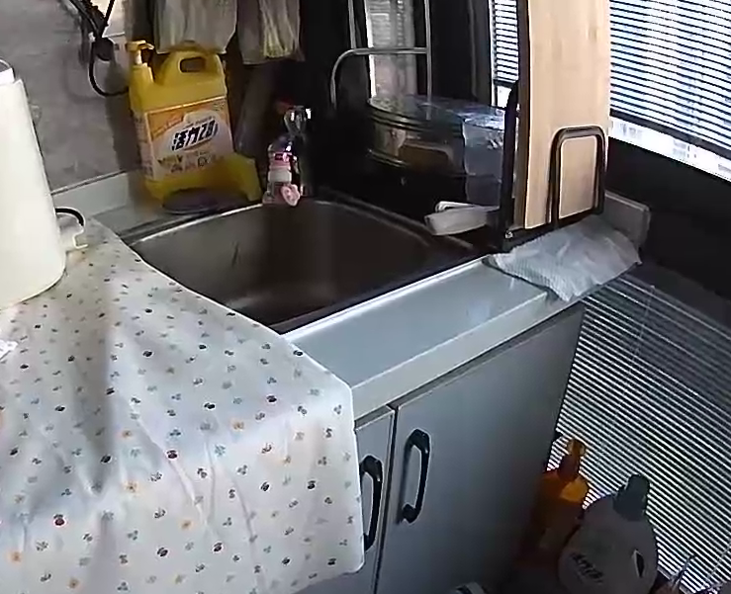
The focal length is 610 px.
How far back from the lens is the surface at column 73, row 160? No need to be exact.
Approx. 81 cm
How far is the surface at column 73, row 160 from the surface at column 511, row 197? No need to be exact.
Approx. 61 cm
Report the depth value at the surface at column 234, row 510. No need to be exact.
Approx. 41 cm
Estimate the real-world distance between the surface at column 234, row 510 and the surface at column 652, row 416. No need to be exact.
Approx. 69 cm
which is deeper the surface at column 246, row 584 or the surface at column 652, row 416
The surface at column 652, row 416
